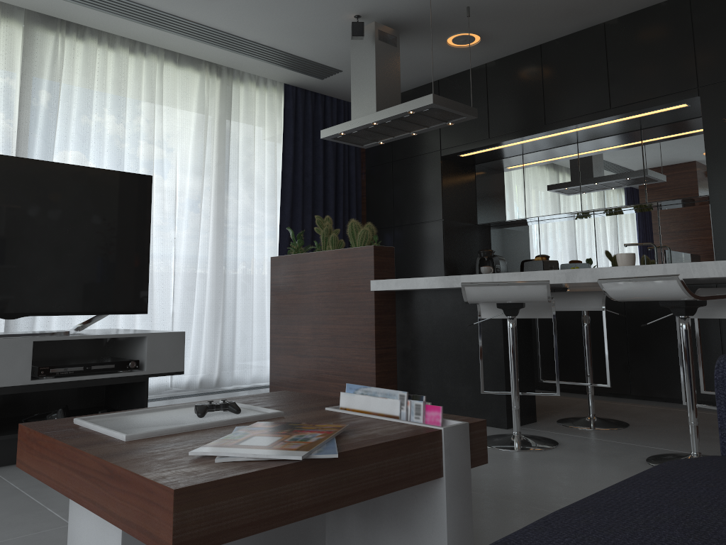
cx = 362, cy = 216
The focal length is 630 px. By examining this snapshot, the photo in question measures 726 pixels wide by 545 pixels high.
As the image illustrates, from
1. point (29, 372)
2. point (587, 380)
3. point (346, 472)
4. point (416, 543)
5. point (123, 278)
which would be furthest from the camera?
point (587, 380)

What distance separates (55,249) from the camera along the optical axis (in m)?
2.85

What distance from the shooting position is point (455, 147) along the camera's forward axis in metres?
5.22

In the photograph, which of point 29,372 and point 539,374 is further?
point 539,374

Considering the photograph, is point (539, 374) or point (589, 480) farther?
point (539, 374)

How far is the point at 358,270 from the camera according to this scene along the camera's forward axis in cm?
373

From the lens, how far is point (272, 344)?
428cm

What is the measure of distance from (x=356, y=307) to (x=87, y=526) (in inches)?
93.9

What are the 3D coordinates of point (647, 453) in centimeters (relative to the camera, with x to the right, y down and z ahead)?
(117, 97, 256)

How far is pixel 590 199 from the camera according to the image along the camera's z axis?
190 inches

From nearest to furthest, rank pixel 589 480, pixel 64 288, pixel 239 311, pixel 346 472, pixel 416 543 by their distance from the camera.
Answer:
pixel 346 472 < pixel 416 543 < pixel 589 480 < pixel 64 288 < pixel 239 311

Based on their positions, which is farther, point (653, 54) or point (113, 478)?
point (653, 54)

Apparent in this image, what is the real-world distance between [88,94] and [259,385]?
2.52m

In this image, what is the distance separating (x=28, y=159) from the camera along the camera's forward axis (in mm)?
2815

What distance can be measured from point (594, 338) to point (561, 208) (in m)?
1.18

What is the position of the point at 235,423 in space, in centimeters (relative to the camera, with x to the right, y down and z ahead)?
(-30, 49, 148)

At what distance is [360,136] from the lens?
175 inches

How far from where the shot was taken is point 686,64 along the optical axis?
393 cm

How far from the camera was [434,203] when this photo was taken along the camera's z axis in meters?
5.34

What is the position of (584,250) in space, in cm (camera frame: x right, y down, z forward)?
(178, 27, 503)

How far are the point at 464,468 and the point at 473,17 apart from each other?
11.4 feet

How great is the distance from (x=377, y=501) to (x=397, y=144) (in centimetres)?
444

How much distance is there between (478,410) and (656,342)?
143 centimetres
